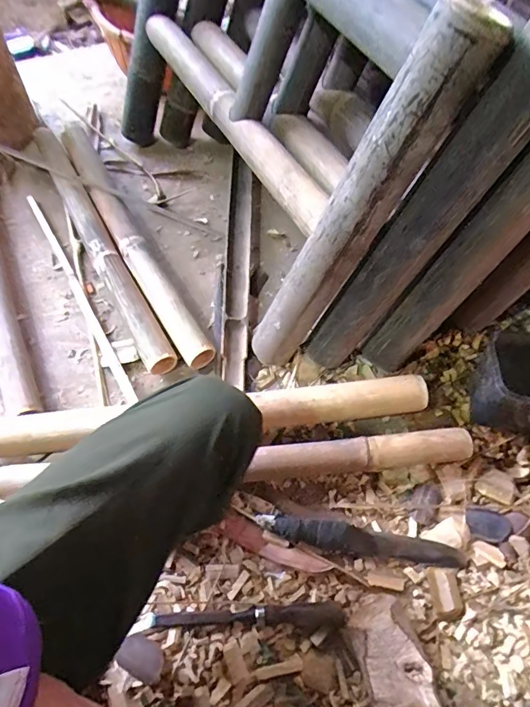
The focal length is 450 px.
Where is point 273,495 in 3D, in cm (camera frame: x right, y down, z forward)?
(1.2, 20.2, 63.7)

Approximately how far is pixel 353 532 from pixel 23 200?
2.668 ft

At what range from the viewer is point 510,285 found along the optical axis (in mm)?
671

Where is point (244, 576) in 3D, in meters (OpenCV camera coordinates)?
(-0.027, 0.294, 0.590)

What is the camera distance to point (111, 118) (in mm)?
1031

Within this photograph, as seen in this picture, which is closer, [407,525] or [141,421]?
[141,421]

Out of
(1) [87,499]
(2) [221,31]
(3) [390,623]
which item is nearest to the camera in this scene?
(1) [87,499]

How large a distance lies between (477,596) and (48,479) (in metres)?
0.543

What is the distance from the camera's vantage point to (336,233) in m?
0.546

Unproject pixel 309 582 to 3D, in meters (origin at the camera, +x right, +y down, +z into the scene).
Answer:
(0.058, 0.303, 0.592)

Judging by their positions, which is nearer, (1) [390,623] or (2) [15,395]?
(1) [390,623]

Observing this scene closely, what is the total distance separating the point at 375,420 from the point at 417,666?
12.35 inches

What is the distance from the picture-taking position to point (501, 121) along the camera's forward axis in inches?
17.22

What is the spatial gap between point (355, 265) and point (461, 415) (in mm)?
303

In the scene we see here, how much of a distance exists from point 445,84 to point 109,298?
23.55 inches

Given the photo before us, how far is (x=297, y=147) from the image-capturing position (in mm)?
666

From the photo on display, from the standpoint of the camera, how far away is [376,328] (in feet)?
2.281

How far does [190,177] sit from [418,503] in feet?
2.479

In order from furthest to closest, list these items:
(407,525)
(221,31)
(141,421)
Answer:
(221,31), (407,525), (141,421)

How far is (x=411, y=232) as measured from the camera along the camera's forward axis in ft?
1.747

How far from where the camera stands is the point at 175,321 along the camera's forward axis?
0.717 metres

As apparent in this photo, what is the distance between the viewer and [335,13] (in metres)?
0.511
